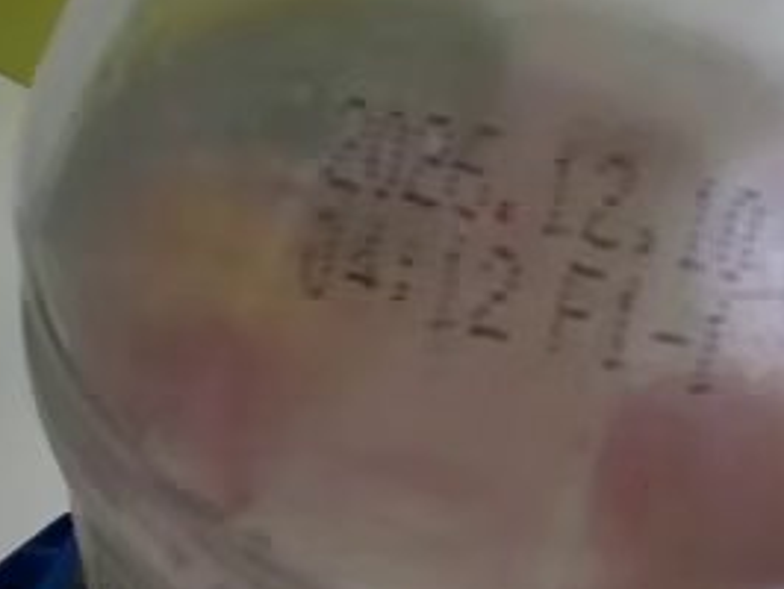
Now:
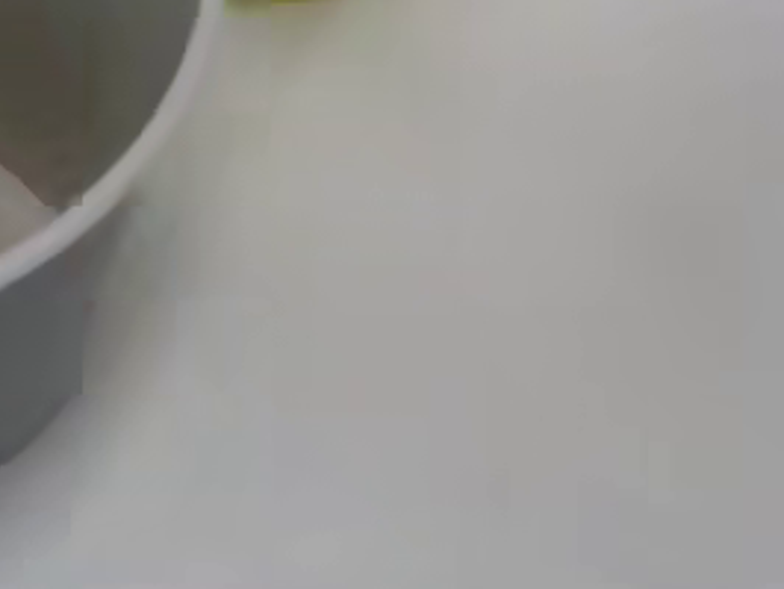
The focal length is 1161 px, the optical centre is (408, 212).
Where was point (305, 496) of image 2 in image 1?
out of view
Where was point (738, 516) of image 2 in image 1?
out of view
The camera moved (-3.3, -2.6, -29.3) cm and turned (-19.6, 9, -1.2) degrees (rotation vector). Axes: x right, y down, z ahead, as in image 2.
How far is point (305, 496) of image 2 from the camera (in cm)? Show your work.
Match in image 1: out of view, so can't triangulate
Estimated depth ≈ 45.4 cm
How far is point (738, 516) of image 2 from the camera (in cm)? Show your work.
Match in image 1: out of view, so can't triangulate
Estimated depth ≈ 49.7 cm
